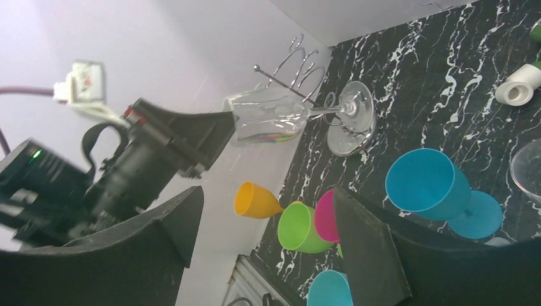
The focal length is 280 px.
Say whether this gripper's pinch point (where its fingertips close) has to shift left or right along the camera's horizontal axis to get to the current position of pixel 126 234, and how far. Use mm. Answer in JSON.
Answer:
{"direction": "left", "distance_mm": 40}

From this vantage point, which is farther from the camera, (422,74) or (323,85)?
(323,85)

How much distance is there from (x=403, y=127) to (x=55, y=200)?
57.8 centimetres

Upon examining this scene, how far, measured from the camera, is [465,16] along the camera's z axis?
55.0 centimetres

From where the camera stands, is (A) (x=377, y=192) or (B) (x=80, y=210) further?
(A) (x=377, y=192)

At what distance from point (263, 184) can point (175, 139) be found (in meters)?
0.616

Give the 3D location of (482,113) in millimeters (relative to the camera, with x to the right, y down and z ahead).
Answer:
(355, -71, 459)

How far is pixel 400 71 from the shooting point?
2.071ft

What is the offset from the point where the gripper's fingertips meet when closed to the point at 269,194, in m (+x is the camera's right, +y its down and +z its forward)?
(-0.002, 0.074, 0.523)

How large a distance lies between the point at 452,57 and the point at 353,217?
0.581 metres

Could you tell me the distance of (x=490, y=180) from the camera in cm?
41.7

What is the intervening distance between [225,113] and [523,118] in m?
0.442

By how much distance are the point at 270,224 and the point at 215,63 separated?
0.483 metres

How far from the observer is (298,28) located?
0.868 metres

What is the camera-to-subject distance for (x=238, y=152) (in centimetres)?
82.8

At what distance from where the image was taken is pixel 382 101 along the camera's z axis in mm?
642

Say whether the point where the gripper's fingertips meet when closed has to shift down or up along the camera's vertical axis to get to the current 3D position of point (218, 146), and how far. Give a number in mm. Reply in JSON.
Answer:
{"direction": "up", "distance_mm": 29}

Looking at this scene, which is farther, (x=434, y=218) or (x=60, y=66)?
(x=60, y=66)

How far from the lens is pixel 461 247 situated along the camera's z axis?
0.060 m

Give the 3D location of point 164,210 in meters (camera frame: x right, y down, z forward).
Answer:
(-0.040, 0.021, 0.105)

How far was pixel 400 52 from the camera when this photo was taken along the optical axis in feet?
2.140

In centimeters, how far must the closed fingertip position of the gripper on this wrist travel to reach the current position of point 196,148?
17.2

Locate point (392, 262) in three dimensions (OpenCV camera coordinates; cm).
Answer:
(3.4, 3.0, 7.7)

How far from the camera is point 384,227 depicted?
86 millimetres

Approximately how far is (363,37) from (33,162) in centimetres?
79.9

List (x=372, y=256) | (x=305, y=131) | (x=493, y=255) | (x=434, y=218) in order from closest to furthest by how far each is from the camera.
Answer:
(x=493, y=255) < (x=372, y=256) < (x=434, y=218) < (x=305, y=131)

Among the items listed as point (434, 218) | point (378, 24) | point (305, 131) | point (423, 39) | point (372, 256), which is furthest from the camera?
point (305, 131)
